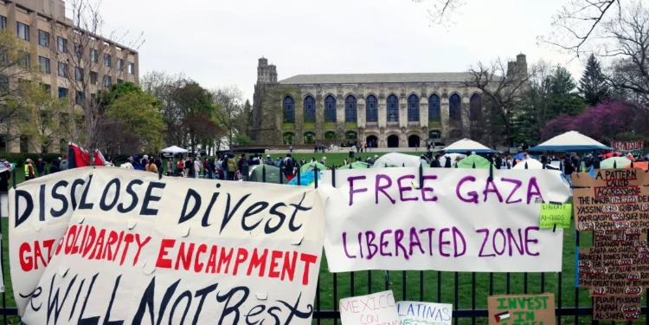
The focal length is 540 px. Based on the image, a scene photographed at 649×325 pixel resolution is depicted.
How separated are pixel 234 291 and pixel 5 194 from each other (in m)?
2.13

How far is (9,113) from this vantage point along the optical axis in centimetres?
2828

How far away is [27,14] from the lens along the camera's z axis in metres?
42.7

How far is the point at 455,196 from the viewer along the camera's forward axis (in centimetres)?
374

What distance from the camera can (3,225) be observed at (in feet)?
38.0

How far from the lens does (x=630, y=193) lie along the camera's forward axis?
12.6ft

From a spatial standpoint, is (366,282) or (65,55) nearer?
(366,282)

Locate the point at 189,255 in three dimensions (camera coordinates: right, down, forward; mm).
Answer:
(-932, 637, 3721)

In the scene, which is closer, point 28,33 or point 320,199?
point 320,199

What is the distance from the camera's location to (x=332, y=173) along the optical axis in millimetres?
3705

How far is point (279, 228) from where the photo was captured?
369 cm

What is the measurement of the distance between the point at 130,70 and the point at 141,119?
24.3 meters

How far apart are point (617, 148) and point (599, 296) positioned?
30676 mm

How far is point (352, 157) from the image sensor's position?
40031 millimetres

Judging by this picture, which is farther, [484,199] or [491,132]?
[491,132]

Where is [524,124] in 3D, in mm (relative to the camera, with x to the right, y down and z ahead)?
(19771, -3758, 53375)

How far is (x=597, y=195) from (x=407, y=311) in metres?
1.58

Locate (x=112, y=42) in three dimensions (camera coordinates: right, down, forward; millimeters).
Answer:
(-4221, -2382, 10789)

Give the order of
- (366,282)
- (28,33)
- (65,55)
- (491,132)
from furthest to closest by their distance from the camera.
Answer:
1. (491,132)
2. (28,33)
3. (65,55)
4. (366,282)

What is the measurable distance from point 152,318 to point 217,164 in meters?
25.1

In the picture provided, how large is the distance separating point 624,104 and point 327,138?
1864 inches

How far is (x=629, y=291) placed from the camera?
400 centimetres

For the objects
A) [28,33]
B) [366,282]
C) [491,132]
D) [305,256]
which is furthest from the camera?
[491,132]
